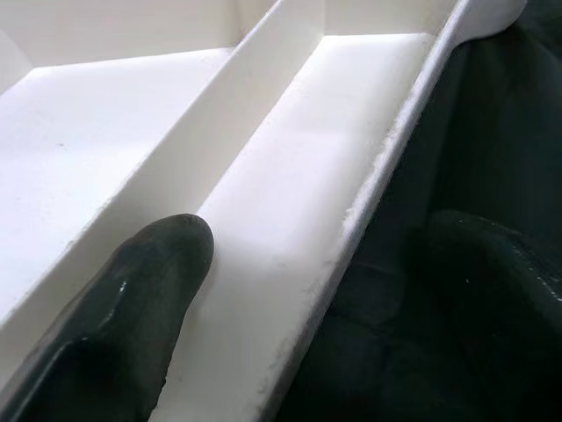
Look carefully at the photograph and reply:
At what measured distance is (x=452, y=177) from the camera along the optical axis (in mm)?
113

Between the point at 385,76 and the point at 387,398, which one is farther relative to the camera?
the point at 385,76

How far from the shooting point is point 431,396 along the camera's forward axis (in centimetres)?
7.8

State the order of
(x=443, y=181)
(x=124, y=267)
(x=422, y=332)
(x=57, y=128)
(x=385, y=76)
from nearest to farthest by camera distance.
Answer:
(x=124, y=267) < (x=422, y=332) < (x=443, y=181) < (x=385, y=76) < (x=57, y=128)

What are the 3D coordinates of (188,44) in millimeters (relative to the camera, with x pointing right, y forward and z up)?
(-53, 195, 91)

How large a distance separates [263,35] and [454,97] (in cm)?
7.6

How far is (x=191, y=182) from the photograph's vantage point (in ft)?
0.391

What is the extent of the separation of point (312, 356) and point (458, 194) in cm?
6.8

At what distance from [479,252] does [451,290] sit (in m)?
0.018

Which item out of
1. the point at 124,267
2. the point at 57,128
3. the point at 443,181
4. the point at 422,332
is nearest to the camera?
the point at 124,267

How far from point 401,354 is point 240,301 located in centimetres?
4.5

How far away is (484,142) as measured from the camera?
0.120m

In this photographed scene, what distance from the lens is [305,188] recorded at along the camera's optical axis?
0.403ft

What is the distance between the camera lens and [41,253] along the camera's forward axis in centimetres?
13.7

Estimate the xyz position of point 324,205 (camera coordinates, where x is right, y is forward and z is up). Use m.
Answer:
(0.013, 0.117, 0.001)

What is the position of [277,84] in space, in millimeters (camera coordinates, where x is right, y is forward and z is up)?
(-3, 146, 51)

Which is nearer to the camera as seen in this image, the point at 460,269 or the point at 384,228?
the point at 460,269

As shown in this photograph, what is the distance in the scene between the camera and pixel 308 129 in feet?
0.453

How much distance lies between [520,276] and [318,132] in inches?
3.52

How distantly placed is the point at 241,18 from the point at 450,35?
112 mm

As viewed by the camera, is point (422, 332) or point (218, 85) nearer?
point (422, 332)

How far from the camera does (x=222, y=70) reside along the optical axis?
118 millimetres

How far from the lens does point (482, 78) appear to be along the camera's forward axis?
0.454 feet
